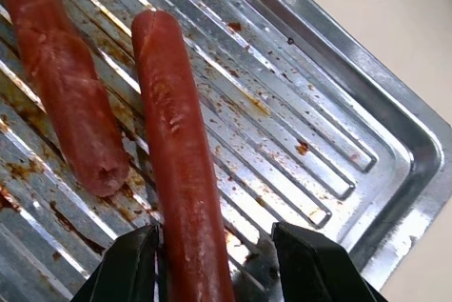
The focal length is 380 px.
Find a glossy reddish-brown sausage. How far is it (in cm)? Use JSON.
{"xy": [183, 181], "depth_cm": 10.1}
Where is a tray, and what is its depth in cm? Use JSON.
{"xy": [395, 181], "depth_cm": 13.1}
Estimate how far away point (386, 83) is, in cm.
13.6
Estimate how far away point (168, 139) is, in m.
0.104
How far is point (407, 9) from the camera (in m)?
0.162
